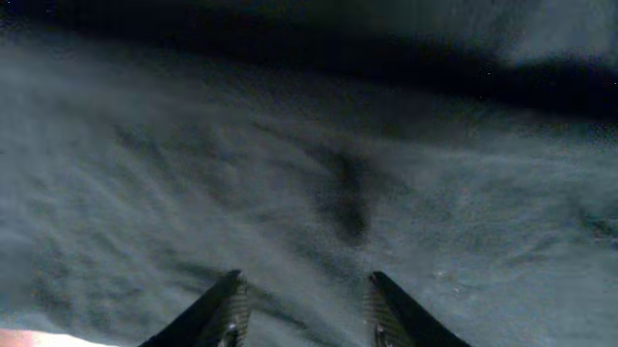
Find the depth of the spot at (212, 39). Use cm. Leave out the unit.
8.5

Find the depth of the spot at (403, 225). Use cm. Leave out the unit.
10.0

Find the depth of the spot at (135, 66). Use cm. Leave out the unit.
9.4

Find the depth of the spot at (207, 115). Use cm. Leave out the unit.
9.7

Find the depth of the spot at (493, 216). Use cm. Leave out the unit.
9.1

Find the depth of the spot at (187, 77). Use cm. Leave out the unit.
9.2

